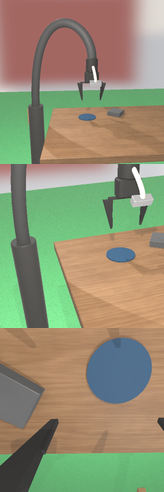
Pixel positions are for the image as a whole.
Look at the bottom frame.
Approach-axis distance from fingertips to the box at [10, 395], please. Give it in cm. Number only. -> 6.3
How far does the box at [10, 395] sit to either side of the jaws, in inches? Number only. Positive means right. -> -5.1
